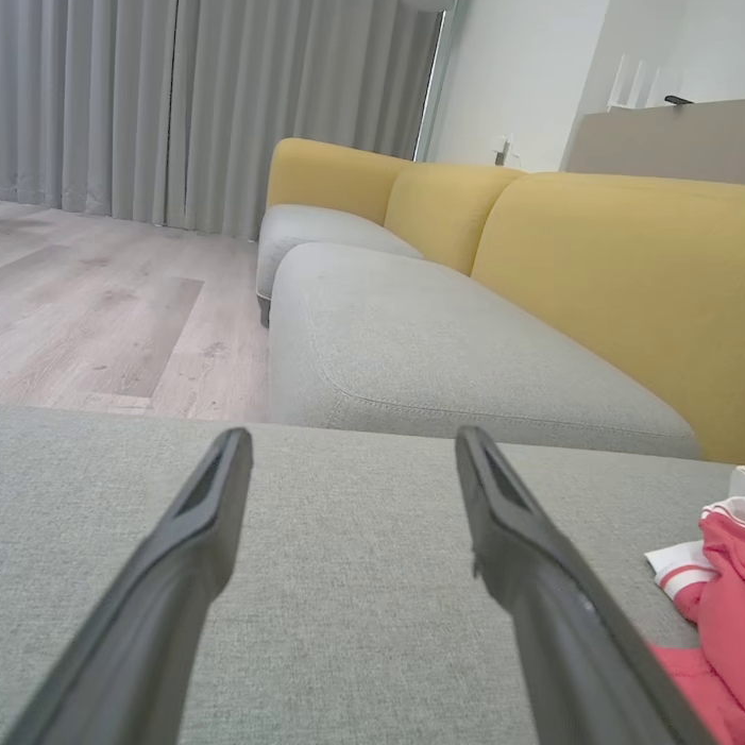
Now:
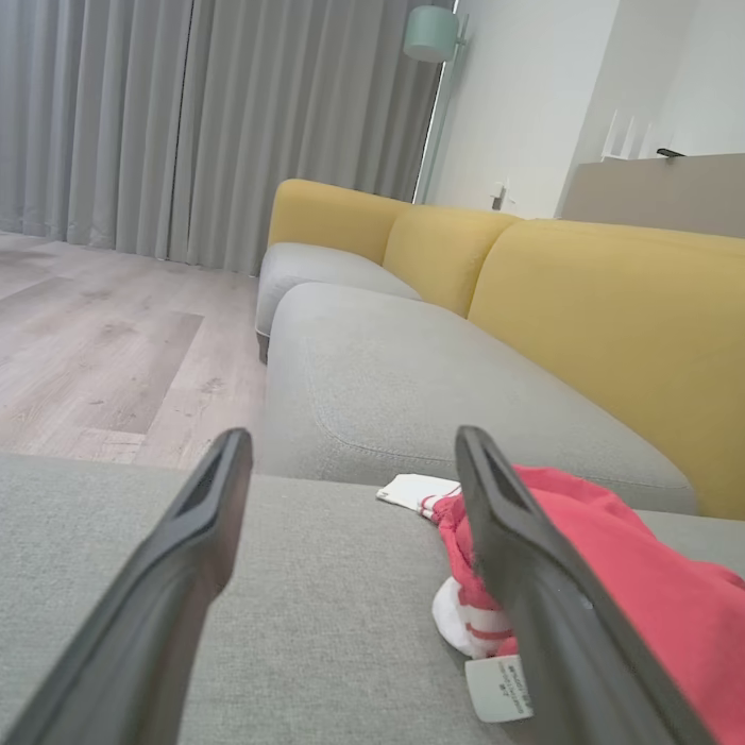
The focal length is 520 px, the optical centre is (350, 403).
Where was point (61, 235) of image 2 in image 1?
[55, 202]
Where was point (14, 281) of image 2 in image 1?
[11, 249]
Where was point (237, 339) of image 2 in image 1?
[238, 304]
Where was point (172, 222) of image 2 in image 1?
[168, 187]
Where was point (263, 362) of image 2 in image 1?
[264, 326]
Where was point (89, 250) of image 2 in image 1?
[85, 217]
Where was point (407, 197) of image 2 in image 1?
[408, 154]
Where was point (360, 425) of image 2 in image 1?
[364, 377]
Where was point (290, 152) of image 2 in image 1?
[287, 111]
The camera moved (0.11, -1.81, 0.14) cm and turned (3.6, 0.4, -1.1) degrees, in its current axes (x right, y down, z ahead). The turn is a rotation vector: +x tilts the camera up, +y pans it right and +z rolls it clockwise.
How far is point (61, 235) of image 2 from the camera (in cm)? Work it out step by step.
Same point in image 1: (55, 202)
Lens distortion: small
Corrected for the turn = (55, 202) rotated by (-3.6, -0.4, 1.1) degrees = (60, 233)
Parallax in y = 233 − 235 = -2 px, too small to triangulate
Depth ≈ 322.5 cm
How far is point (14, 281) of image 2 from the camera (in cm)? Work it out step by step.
Same point in image 1: (11, 249)
Lens distortion: small
Corrected for the turn = (11, 249) rotated by (-3.6, -0.4, 1.1) degrees = (14, 277)
Parallax in y = 277 − 281 = -4 px, too small to triangulate
Depth ≈ 214.5 cm
